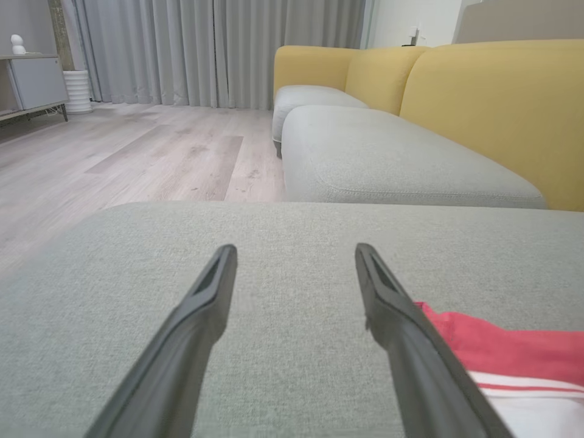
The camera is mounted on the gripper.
From where the picture was taken, point 337,97 is about 2022 millimeters away.
Along the camera's viewing axis, point 575,350 is 194 millimeters out.
The camera is separated from point 175,24 by 3143 millimeters.
The estimated depth of point 85,137 from the camera is 2046 millimeters.
In this image, the depth of point 192,365 is roughly 65 millimeters.
The distance of point 499,278 from point 85,137 is about 2477 millimeters.
